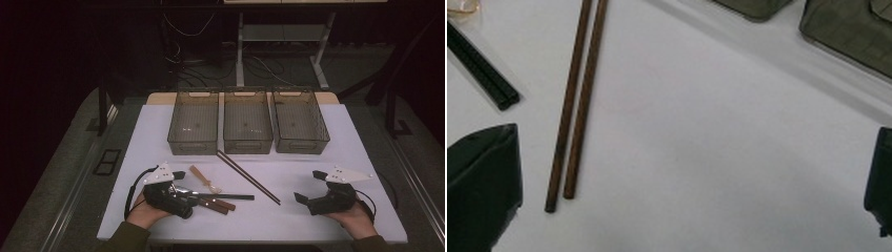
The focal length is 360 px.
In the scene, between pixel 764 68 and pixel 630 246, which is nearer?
pixel 630 246

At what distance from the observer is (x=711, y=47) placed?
0.221 m

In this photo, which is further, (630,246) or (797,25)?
(797,25)

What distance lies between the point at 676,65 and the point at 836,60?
92mm

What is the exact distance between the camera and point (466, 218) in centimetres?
6.3

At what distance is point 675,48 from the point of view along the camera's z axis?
22.1 centimetres

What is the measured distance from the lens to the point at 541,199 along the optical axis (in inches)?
6.34

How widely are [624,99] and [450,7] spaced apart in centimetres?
17.7

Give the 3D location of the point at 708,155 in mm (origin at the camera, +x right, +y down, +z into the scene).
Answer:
(18, 14, 171)

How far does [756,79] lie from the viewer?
200 millimetres

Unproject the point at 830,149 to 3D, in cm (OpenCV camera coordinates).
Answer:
(7.4, 1.1, 16.9)

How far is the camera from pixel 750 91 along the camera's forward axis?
0.195 meters

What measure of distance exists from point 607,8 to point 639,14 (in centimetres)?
2.5

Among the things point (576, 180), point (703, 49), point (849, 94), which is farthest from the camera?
point (703, 49)

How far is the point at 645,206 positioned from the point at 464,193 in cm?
10.1

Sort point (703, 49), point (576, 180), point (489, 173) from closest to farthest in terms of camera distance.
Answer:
point (489, 173) → point (576, 180) → point (703, 49)

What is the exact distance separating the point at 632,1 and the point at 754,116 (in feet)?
0.438

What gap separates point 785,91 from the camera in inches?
7.62

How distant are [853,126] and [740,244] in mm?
83

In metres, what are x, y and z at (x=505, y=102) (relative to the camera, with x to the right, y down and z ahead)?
(-0.092, -0.013, 0.198)

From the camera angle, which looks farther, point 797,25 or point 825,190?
point 797,25

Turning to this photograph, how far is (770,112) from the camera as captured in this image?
0.185 metres

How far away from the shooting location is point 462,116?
0.643 feet
